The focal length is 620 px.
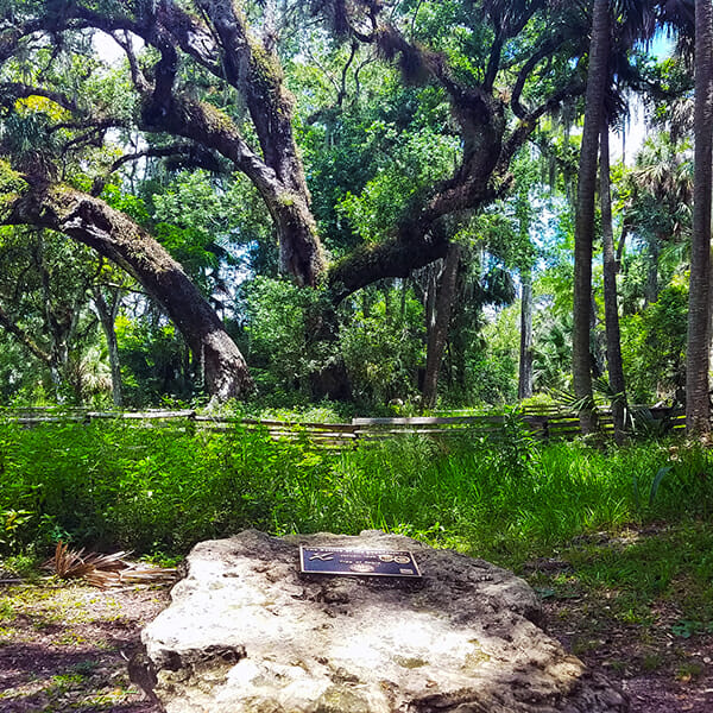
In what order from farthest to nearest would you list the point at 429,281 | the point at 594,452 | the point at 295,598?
the point at 429,281, the point at 594,452, the point at 295,598

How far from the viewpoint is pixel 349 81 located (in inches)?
981

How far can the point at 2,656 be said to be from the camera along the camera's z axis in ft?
11.8

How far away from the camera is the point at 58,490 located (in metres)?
5.56

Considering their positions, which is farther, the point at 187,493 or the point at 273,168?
the point at 273,168

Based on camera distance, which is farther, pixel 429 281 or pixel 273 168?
pixel 429 281

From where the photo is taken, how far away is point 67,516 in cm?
561

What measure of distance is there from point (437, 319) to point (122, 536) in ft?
48.6

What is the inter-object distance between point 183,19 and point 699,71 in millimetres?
13616

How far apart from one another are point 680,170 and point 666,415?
12.3 meters

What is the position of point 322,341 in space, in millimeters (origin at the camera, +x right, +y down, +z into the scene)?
(-928, -407, 17031)

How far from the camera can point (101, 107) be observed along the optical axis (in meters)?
18.2

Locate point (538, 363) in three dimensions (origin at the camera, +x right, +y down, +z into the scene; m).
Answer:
(9.07, 0.32, 30.89)

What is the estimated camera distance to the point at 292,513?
5.77 m

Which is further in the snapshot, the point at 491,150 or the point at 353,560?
the point at 491,150

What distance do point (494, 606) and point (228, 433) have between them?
11.6 feet

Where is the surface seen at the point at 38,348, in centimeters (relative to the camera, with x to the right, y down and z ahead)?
(-1209, -29, 2362)

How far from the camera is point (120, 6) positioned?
16219 mm

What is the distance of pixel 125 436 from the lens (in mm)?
6359

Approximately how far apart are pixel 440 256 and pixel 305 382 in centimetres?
521

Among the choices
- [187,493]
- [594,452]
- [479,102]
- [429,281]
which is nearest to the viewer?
[187,493]

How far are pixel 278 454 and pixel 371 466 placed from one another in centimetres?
180

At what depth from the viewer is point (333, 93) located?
25719 mm
